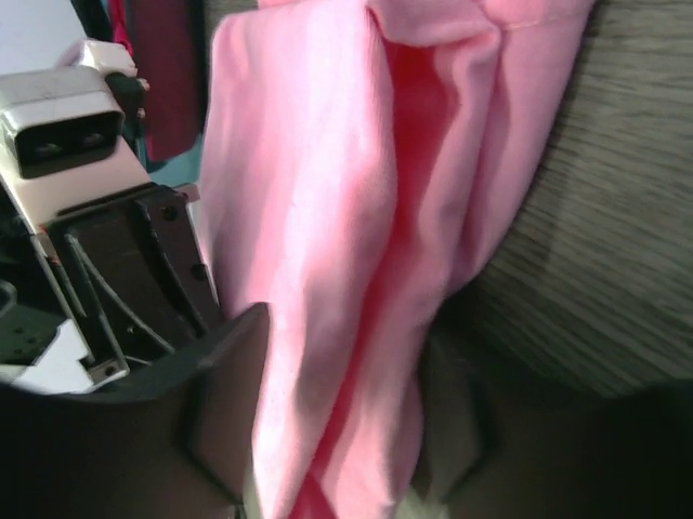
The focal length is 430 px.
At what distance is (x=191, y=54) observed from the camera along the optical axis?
461mm

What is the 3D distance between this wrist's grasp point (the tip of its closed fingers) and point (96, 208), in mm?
125

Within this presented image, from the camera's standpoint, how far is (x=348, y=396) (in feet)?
0.444

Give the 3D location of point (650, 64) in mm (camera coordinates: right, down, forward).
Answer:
(55, -35, 76)

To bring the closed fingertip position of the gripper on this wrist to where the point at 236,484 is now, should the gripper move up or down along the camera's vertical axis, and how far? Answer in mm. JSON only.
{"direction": "down", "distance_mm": 39}

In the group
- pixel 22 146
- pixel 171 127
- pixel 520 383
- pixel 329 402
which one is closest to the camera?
pixel 520 383

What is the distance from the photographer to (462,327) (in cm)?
13.1

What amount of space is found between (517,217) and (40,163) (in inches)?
7.73

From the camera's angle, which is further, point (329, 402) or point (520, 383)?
point (329, 402)

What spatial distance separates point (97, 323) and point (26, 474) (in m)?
0.204

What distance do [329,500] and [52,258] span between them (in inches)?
6.24

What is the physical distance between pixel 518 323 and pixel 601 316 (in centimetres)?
2.4

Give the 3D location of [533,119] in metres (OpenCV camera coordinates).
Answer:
(0.040, -0.030, 0.091)

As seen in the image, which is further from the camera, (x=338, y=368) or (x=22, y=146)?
(x=22, y=146)

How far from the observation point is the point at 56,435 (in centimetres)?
4.6

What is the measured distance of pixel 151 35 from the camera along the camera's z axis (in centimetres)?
41.8

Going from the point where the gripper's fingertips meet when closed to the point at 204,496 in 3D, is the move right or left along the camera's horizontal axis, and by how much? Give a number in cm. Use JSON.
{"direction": "left", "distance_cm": 2.6}

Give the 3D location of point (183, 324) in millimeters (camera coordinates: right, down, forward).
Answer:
(-78, 31, 201)

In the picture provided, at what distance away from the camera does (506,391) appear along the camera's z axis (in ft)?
0.228

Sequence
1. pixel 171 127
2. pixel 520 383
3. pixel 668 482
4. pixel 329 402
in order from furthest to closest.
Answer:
pixel 171 127, pixel 329 402, pixel 520 383, pixel 668 482

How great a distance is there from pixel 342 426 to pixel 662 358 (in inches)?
3.57

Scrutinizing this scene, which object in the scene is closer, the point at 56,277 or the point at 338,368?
the point at 338,368

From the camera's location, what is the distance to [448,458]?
0.100m

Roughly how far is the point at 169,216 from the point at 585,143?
0.601 ft

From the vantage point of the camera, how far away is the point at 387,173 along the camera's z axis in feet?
0.326

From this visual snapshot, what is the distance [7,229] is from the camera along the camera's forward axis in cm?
22.9

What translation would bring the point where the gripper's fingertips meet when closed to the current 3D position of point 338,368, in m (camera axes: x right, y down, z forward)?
(0.000, 0.015, -0.022)
